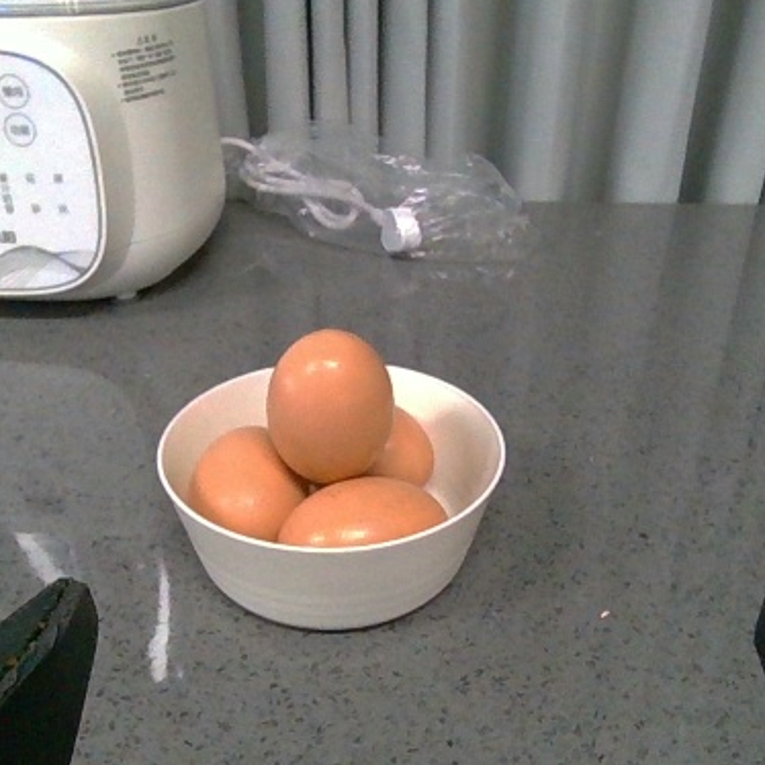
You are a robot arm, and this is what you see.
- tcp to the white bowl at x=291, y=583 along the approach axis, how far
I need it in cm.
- ~10.9 centimetres
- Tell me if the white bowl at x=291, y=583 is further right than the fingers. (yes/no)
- No
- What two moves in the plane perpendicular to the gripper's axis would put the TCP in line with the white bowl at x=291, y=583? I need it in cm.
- Left: 2.4 centimetres; down: 9.3 centimetres
